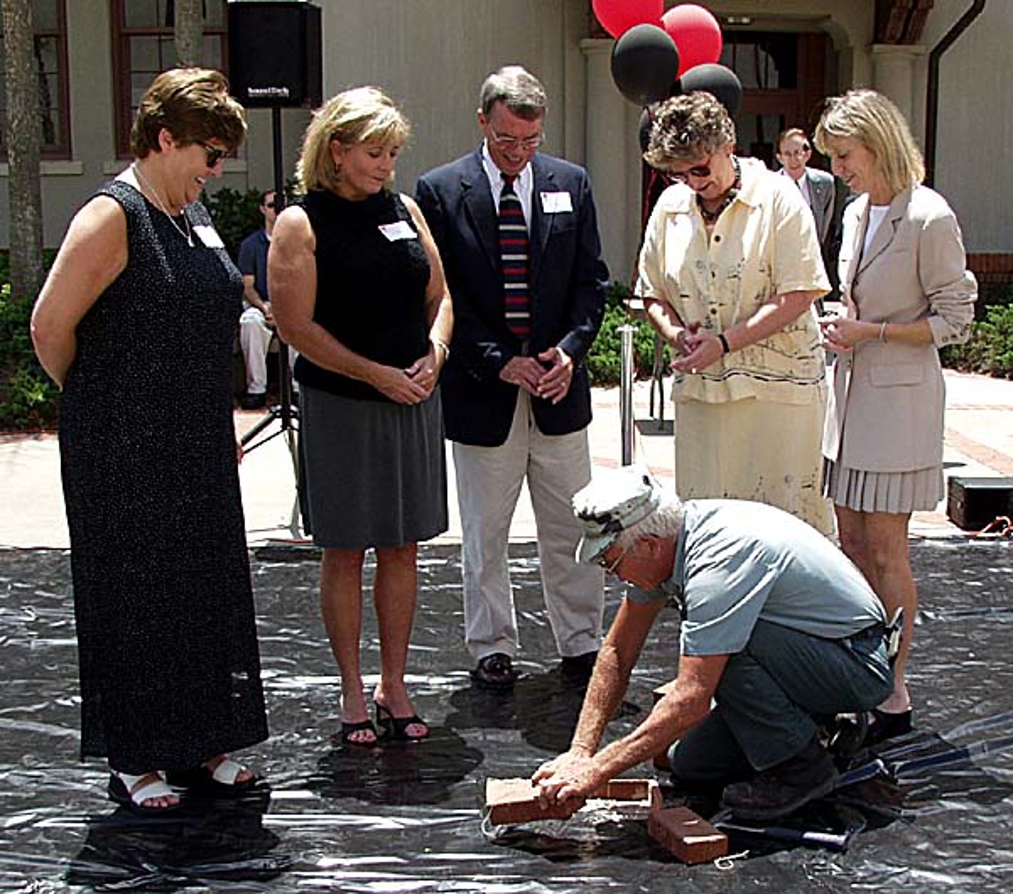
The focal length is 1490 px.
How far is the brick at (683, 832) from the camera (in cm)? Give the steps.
Edges: (650, 808), (720, 857)
Real size: about 16.9 cm
Size in pixels = sqrt((720 - 650)^2 + (857 - 808)^2) = 85 px
Distance = focal length * real size / size in pixels = 1490 * 16.9 / 85 = 296.2 cm
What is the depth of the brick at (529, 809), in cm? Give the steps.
Edges: (484, 801), (662, 801)
Real size: about 36.7 cm
Size in pixels = 662 - 484 = 178 px
Distance = focal length * real size / size in pixels = 1490 * 36.7 / 178 = 307.2 cm
